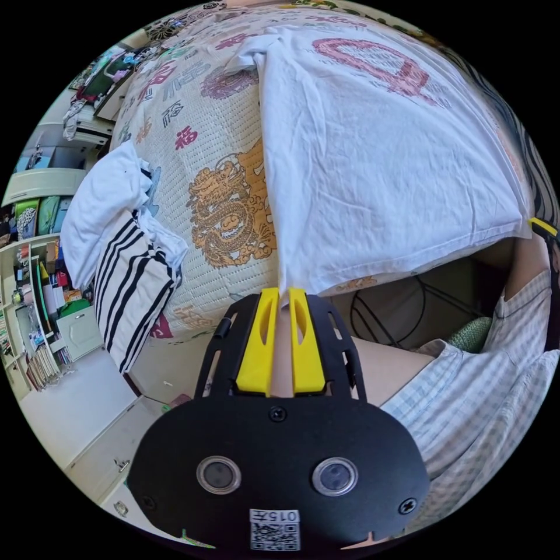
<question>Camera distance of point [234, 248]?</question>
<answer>0.210 m.</answer>
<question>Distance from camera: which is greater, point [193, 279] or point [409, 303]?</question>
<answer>Farther: point [409, 303]</answer>
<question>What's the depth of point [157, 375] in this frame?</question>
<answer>Roughly 1.203 m from the viewpoint.</answer>
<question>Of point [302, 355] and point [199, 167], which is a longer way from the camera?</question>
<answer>The farther one is point [199, 167].</answer>
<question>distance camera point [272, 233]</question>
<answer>It's roughly 0.199 m from the lens.</answer>
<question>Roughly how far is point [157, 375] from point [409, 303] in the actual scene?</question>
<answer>Around 2.095 m.</answer>
